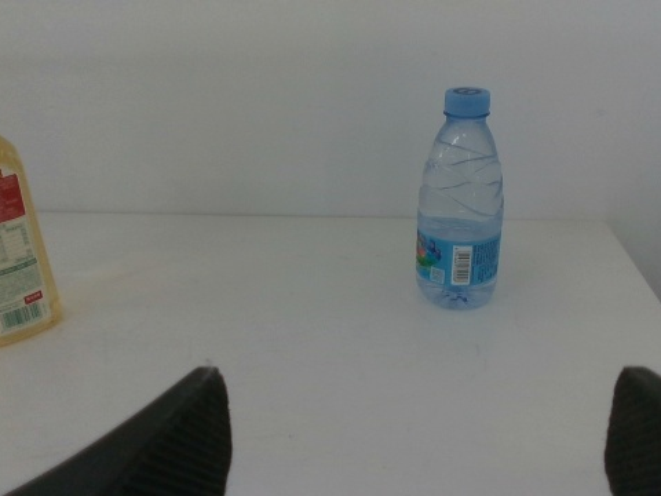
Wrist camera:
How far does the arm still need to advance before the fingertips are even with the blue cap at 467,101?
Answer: 0.333 m.
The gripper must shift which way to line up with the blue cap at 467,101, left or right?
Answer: Right.
